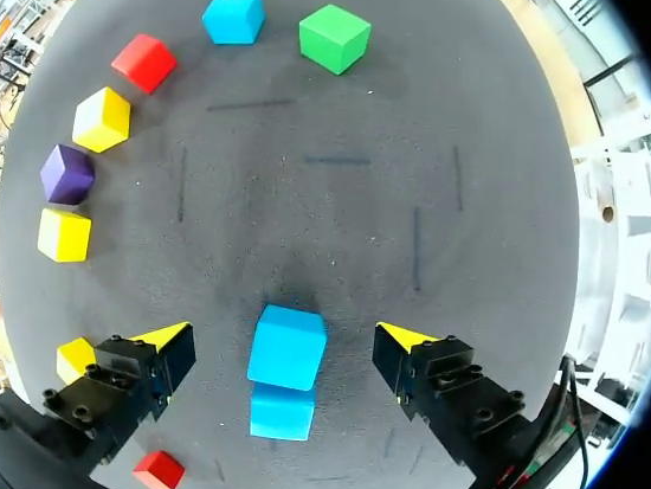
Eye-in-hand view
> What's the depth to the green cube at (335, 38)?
0.098 meters from the camera.
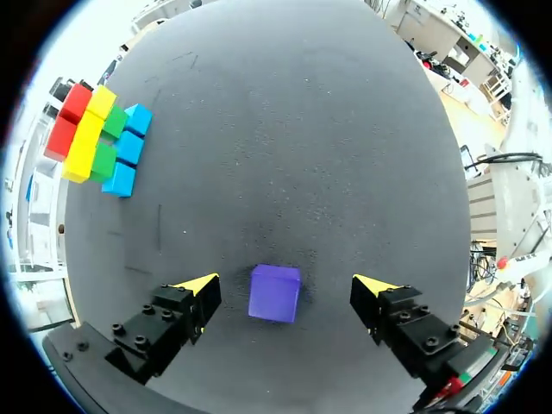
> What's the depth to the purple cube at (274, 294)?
0.099 meters from the camera.
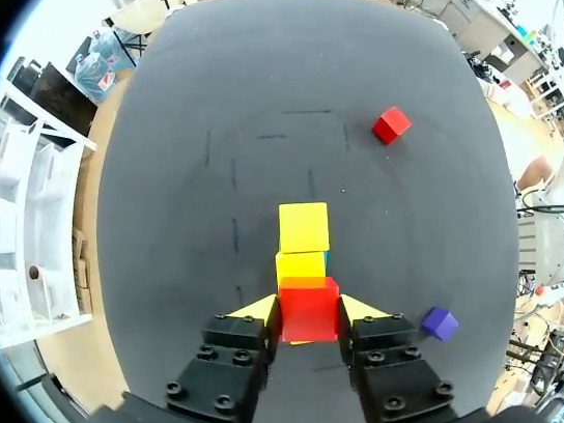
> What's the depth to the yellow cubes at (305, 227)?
0.135 meters from the camera.
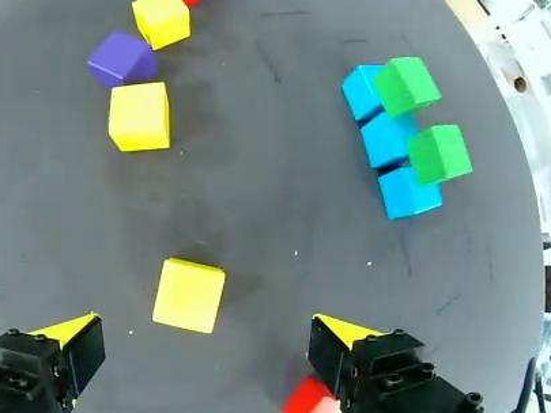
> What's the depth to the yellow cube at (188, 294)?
0.123 meters from the camera.
